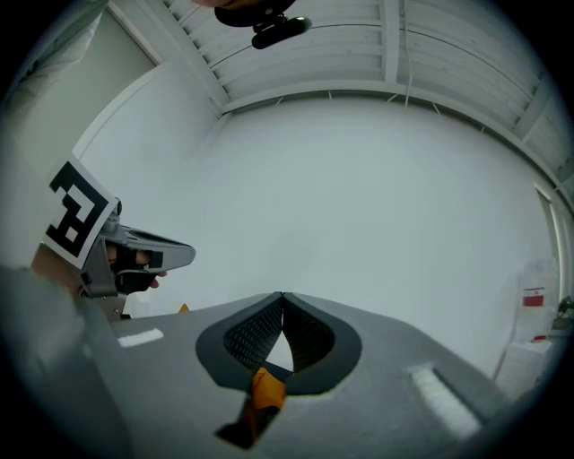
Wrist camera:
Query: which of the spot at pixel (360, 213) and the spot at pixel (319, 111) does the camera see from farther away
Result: spot at pixel (319, 111)
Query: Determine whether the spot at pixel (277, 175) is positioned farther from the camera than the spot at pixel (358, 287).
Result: yes
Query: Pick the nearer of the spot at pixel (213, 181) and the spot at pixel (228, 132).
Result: spot at pixel (213, 181)
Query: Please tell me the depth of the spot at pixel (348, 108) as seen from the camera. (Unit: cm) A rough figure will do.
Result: 87
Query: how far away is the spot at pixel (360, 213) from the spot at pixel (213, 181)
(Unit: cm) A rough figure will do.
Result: 106
